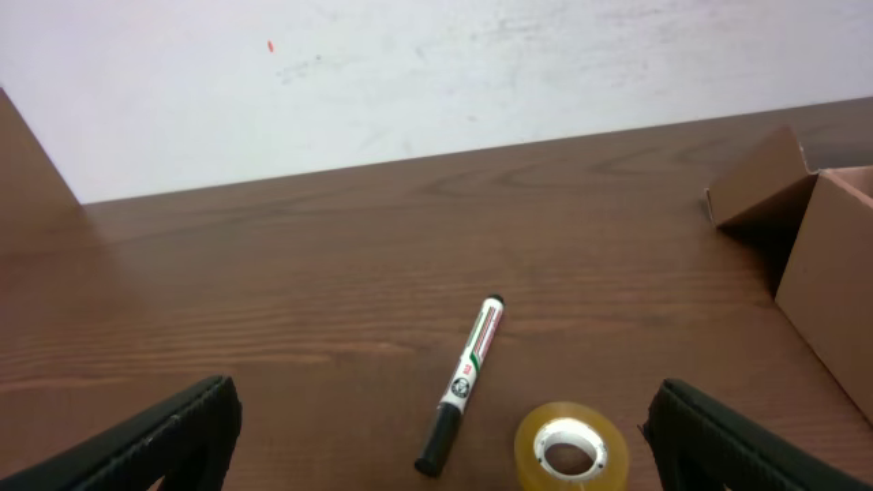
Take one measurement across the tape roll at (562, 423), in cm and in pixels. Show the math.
Actual size ≈ 5.5 cm
Opposite edges: (514, 446), (626, 446)
Size in the image = 626 - 514 = 112 px
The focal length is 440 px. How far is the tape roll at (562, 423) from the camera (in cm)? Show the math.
Distance = focal length * actual size / size in the image = 440 * 5.5 / 112 = 21.6 cm
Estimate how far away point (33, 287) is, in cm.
47.6
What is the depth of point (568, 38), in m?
0.522
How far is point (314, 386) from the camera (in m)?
0.304
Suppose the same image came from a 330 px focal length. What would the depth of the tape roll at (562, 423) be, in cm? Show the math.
Distance = focal length * actual size / size in the image = 330 * 5.5 / 112 = 16.2 cm
